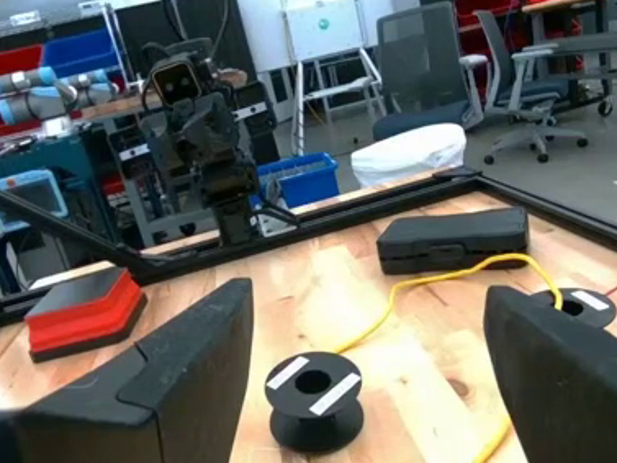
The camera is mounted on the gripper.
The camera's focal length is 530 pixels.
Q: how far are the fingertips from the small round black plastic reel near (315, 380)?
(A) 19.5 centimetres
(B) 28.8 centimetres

B

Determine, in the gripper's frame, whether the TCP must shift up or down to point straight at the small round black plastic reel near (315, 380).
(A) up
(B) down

B

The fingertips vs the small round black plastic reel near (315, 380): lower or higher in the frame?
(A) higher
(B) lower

A

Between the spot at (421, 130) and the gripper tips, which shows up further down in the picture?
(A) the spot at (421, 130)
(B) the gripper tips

B

